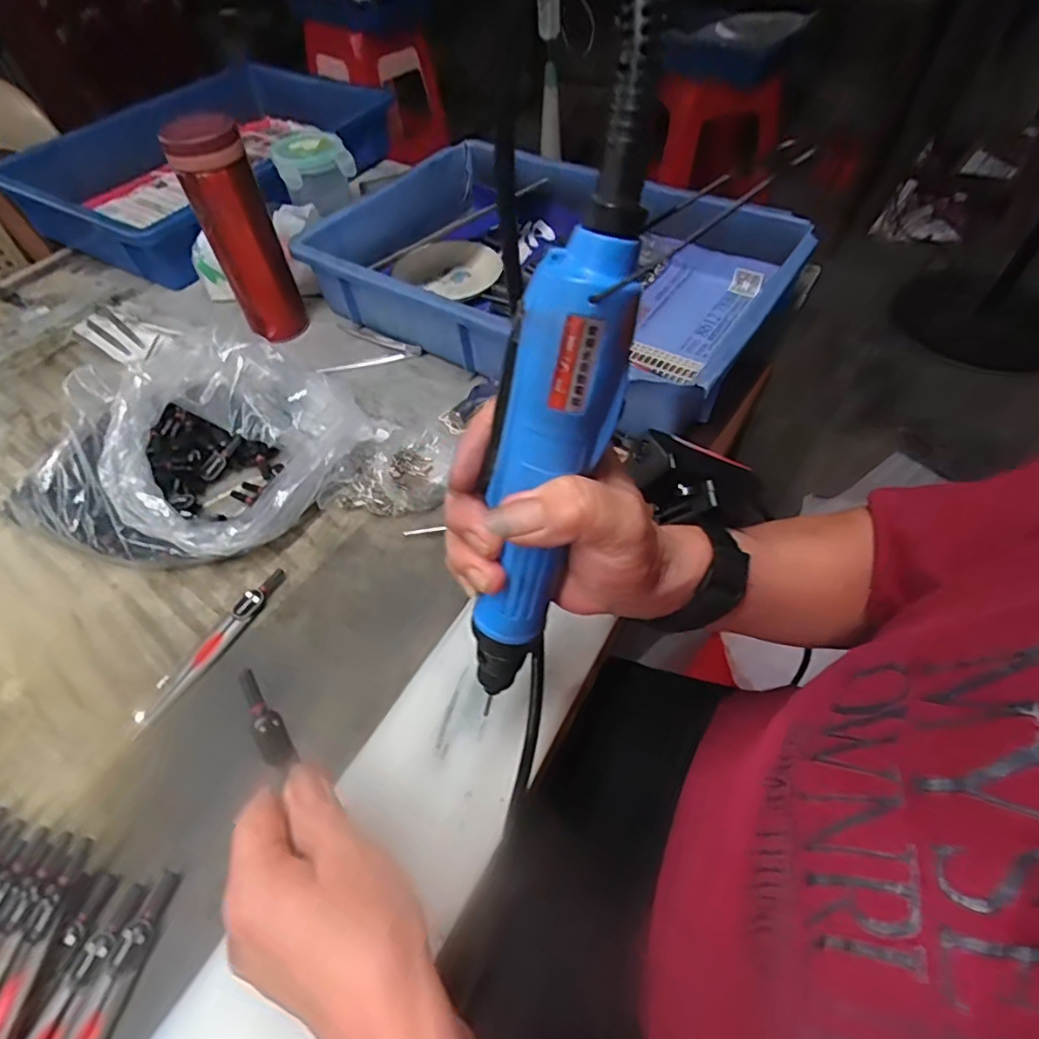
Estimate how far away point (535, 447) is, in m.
0.205
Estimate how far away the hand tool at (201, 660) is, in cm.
38.5
